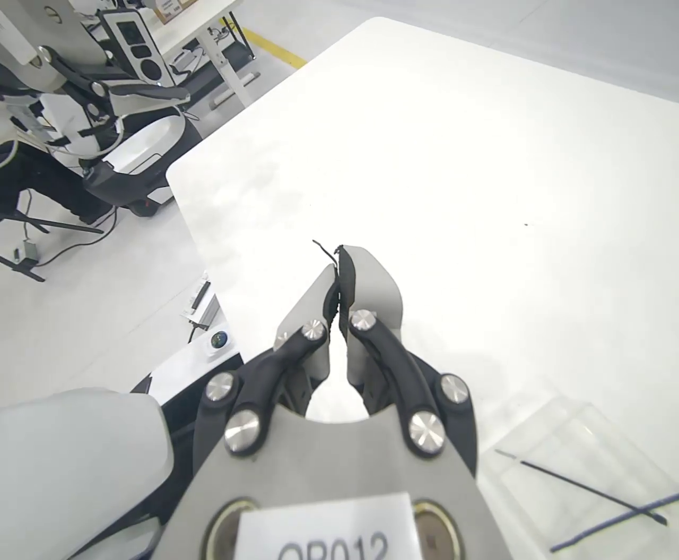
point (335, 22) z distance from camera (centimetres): 171.7
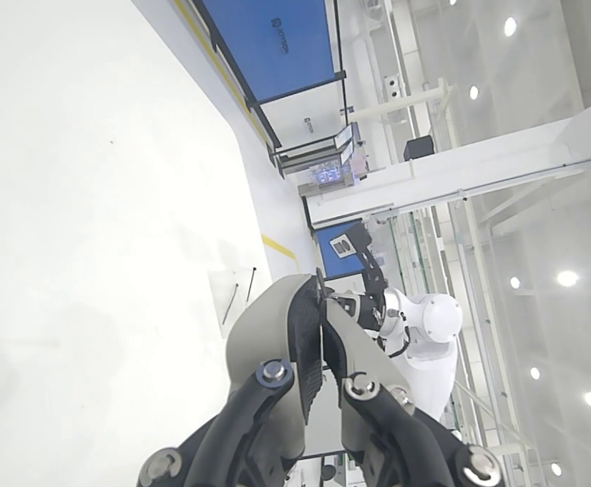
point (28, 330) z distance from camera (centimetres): 19.9
